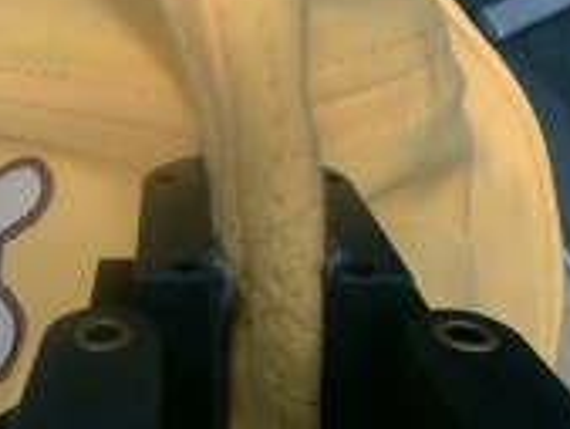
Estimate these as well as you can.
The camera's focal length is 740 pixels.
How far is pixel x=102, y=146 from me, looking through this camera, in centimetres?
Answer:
13.1 centimetres.
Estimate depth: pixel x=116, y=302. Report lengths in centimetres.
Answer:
8.4 centimetres.
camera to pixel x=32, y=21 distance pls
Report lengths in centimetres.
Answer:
13.1 centimetres.
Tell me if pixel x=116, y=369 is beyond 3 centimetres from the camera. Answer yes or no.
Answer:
Yes.
